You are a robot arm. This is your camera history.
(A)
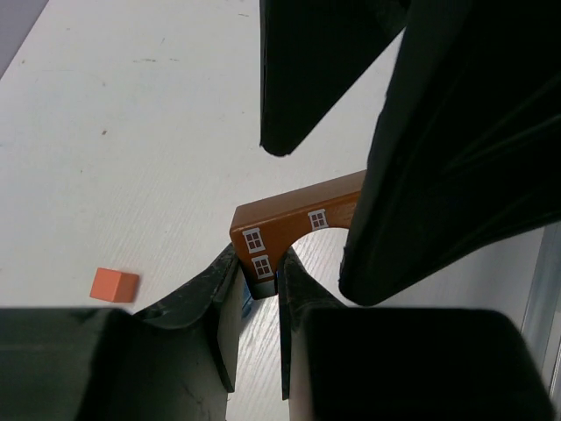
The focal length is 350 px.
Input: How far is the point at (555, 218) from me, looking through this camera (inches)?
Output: around 2.6 inches
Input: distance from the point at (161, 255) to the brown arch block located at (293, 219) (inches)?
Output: around 11.1 inches
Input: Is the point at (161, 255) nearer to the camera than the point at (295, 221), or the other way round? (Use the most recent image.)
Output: the point at (295, 221)
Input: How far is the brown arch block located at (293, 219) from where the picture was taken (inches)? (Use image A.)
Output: around 4.6 inches
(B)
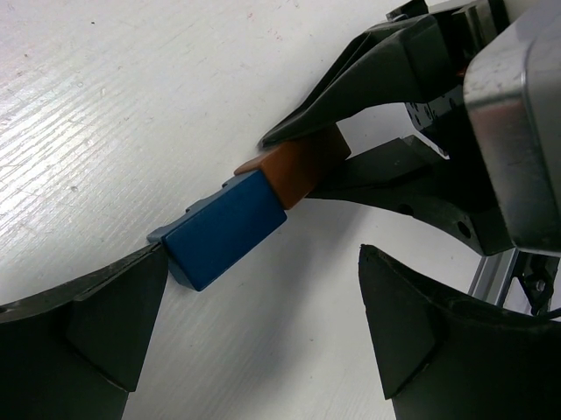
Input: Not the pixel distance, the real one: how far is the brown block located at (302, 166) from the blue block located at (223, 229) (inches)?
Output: around 2.3 inches
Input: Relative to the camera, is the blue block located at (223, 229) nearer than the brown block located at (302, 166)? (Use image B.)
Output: yes
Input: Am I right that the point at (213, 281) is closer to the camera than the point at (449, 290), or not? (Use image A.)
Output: yes
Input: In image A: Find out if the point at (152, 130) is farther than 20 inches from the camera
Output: no
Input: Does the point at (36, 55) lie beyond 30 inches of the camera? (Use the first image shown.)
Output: no
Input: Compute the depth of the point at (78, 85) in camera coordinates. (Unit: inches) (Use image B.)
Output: around 6.1 inches
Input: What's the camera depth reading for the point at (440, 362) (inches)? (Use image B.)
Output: around 2.9 inches
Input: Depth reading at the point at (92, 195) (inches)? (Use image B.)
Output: around 6.1 inches
